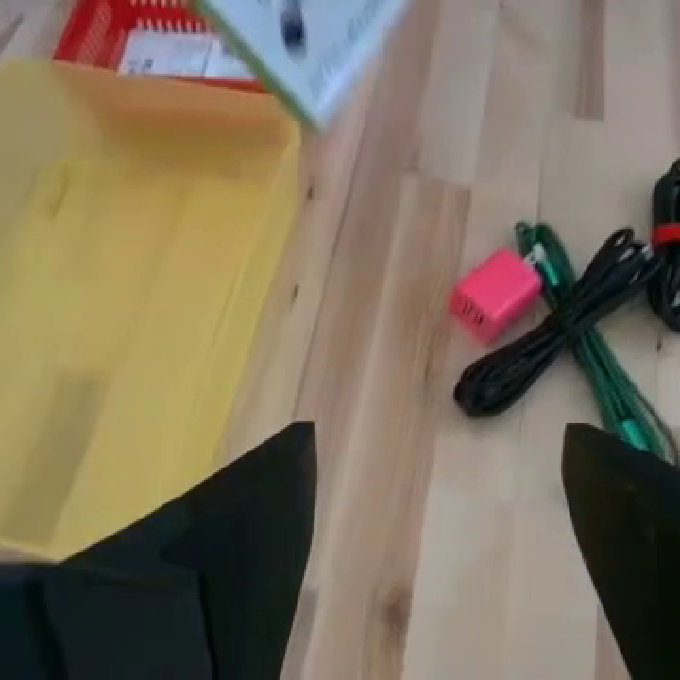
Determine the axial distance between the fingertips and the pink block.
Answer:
22.5 cm.
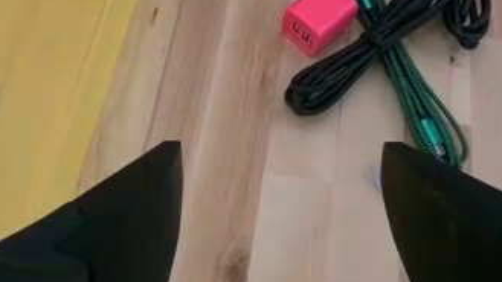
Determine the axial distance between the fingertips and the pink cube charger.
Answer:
22.4 cm.
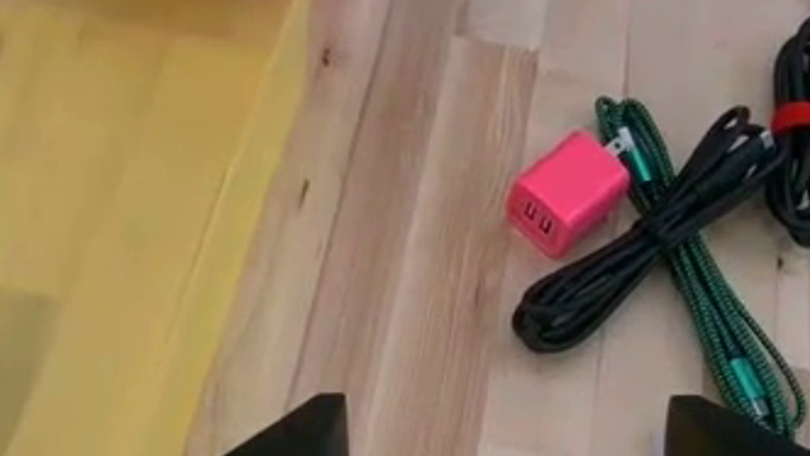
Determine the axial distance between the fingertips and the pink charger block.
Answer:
22.4 cm.
